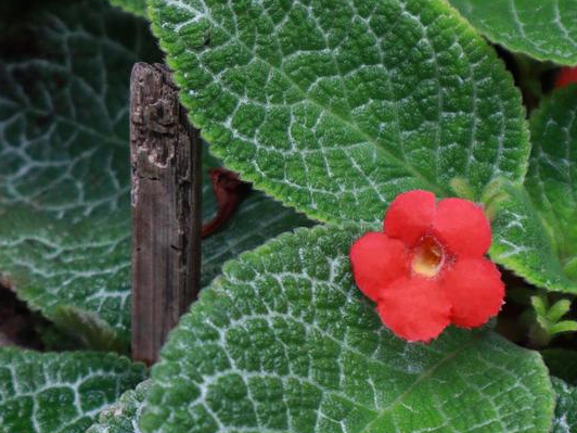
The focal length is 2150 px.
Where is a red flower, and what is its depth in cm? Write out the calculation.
Pixel: (428, 267)
Opposite edges: (384, 226), (487, 319)
Apparent size = √((487 - 384)² + (319 - 226)²) = 139 px
Actual size ≈ 2.6 cm
Distance from the camera = focal length · actual size / apparent size = 2150 · 2.6 / 139 = 40.2 cm
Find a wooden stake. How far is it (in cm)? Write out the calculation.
Pixel: (161, 206)
Opposite edges: (154, 359), (161, 66)
Apparent size = √((161 - 154)² + (359 - 66)²) = 293 px
Actual size ≈ 5.7 cm
Distance from the camera = focal length · actual size / apparent size = 2150 · 5.7 / 293 = 41.8 cm
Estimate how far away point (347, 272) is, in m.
0.41
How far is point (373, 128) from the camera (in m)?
0.43
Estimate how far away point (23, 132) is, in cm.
54.4
